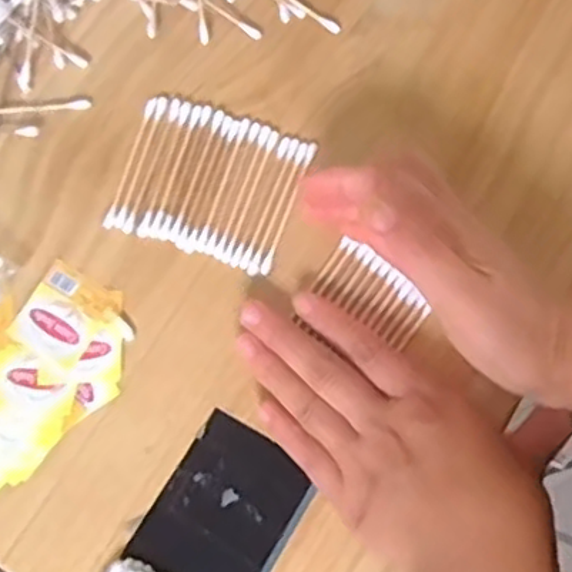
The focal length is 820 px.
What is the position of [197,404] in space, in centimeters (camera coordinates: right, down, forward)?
(-4.1, 5.6, 39.1)

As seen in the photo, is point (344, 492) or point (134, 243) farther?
point (134, 243)

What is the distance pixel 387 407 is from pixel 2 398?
18.3 cm

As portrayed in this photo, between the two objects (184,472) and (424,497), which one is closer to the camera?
(424,497)

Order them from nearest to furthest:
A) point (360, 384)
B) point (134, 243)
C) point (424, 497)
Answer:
point (424, 497) < point (360, 384) < point (134, 243)

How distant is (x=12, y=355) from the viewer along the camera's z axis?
40.1 cm

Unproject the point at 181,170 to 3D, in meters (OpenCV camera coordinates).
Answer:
(-0.053, -0.059, 0.413)

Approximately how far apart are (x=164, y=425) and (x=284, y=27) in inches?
8.31

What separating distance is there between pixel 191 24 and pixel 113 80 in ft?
0.17

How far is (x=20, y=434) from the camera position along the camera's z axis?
1.281 ft

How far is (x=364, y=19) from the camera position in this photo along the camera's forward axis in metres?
0.42

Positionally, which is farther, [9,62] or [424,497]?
[9,62]

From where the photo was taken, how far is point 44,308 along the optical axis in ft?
1.33

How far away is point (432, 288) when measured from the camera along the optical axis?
0.31 m

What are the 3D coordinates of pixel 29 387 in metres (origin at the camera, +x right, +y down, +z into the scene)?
(-0.122, 0.048, 0.397)

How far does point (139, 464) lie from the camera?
1.274 feet

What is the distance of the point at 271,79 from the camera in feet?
1.37

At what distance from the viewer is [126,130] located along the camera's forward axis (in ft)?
1.38

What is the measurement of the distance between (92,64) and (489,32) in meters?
0.21

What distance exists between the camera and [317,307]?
38.2cm

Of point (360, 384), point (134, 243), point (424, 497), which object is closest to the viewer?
point (424, 497)

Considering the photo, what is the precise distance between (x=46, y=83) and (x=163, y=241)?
11.0cm

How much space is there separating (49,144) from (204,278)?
0.359 feet
